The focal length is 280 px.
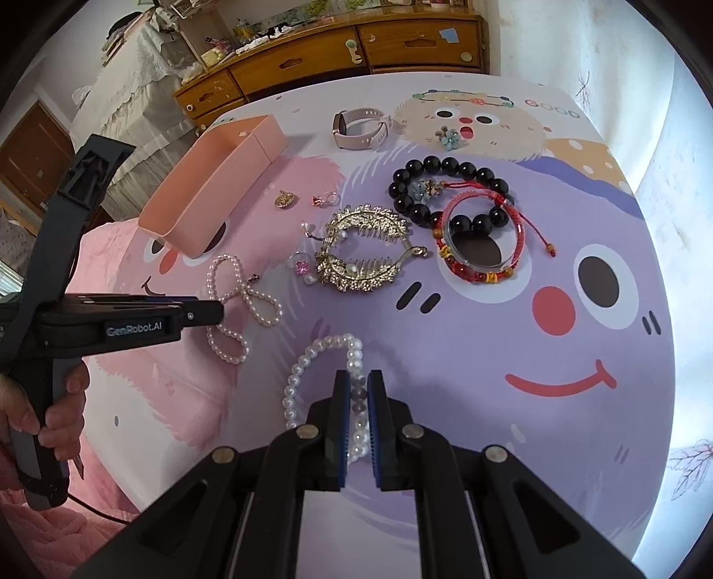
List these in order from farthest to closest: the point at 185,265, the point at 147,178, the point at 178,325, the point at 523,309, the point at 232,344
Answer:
the point at 147,178
the point at 185,265
the point at 232,344
the point at 523,309
the point at 178,325

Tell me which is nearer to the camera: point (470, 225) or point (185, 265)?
point (470, 225)

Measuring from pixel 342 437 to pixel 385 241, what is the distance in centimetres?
14.4

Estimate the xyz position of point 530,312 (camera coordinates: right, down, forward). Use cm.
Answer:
(10.7, 0.4, 14.5)

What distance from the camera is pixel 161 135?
82.4 centimetres

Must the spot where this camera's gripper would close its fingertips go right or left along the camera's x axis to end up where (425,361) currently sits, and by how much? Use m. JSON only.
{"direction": "right", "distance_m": 0.038}

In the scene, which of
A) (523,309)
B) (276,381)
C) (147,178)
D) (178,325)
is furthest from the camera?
(147,178)

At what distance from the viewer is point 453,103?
0.25 metres

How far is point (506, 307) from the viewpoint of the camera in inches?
5.94

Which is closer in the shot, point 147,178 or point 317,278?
point 317,278

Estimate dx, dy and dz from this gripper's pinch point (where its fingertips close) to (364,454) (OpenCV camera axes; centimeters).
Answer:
(0.3, 4.6, 0.6)

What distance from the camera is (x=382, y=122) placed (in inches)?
8.83

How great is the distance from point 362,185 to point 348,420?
0.19 meters

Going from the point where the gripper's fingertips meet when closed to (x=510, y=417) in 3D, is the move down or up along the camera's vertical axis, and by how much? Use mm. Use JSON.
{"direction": "down", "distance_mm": 26}

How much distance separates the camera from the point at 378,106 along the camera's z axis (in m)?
0.27

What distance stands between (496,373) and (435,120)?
25.9cm

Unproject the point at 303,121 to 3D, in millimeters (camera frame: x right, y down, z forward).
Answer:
(-72, -246, 298)

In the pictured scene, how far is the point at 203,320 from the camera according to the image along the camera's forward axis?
0.18 meters

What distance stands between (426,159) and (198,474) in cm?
24.2

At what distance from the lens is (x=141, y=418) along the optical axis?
19.0 cm

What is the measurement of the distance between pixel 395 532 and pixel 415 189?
232 millimetres

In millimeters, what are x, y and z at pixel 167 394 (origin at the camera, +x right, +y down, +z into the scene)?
(-169, 78, 191)

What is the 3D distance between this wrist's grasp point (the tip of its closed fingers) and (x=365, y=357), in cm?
3.3

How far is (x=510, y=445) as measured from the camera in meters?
0.12

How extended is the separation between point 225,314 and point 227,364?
4.2 cm

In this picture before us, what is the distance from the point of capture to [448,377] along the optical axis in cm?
14.6

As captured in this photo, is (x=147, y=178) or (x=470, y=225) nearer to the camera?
(x=470, y=225)
